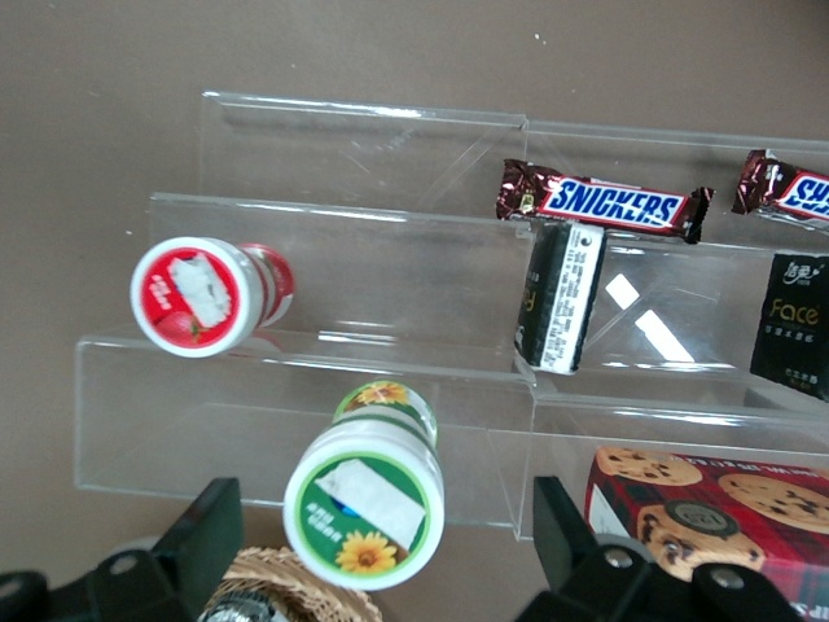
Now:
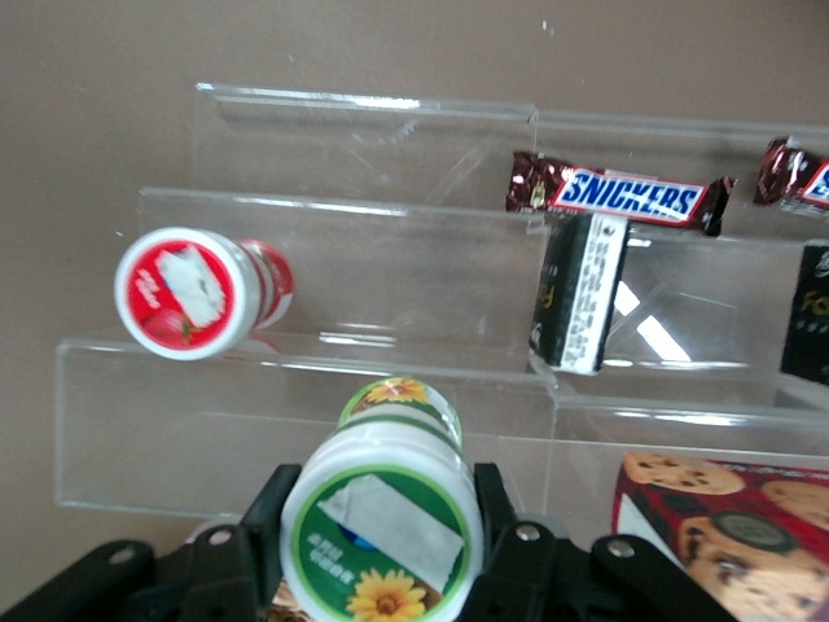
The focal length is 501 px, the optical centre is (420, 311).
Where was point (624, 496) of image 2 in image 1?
[595, 486]
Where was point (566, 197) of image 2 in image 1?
[553, 204]
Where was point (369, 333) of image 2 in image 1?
[365, 332]
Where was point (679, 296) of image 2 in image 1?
[661, 298]
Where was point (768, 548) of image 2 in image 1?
[712, 533]
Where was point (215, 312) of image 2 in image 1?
[222, 314]
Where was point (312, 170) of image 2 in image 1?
[313, 174]
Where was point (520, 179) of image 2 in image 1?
[510, 186]
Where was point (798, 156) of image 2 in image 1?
[775, 167]
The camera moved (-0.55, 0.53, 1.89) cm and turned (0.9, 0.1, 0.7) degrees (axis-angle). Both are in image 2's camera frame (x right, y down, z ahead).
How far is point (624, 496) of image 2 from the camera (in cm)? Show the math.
In image 1: (595, 486)
Lens distortion: small
Without the rotation = (595, 486) rotated by (-0.9, -0.1, -0.7) degrees = (597, 493)
Disparity in x = 597 - 624 = -27 px
Pixels from centre = 597 - 420 = 177 px
Depth = (focal length * move right - pixels from centre * move ahead) / disparity = (501 * (-0.55) - 177 * 1.89) / (-27) = (-275.55 - 334.53) / (-27) = -610.08 / (-27) = 22.6 cm
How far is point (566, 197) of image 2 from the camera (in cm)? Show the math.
In image 1: (553, 204)
Lens distortion: small
Without the rotation = (553, 204) rotated by (-0.9, -0.1, -0.7) degrees = (550, 211)
Disparity in x = 550 - 566 = -16 px
Pixels from centre = 550 - 420 = 130 px
Depth = (focal length * move right - pixels from centre * move ahead) / disparity = (501 * (-0.55) - 130 * 1.89) / (-16) = (-275.55 - 245.7) / (-16) = -521.25 / (-16) = 32.6 cm
